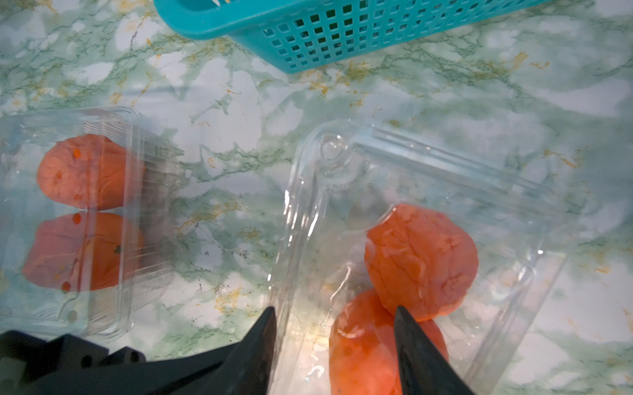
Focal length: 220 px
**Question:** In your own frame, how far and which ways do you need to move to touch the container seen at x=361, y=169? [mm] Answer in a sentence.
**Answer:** 30 mm right, 13 mm up and 134 mm forward to get there.

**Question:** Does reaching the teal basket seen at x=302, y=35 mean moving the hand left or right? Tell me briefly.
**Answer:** Easy: left.

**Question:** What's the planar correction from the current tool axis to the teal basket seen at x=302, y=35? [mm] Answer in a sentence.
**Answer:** To line the gripper up with the teal basket seen at x=302, y=35 in its own frame, it should move 21 mm left and 113 mm up.

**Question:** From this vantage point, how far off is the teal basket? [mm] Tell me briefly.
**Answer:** About 164 mm.

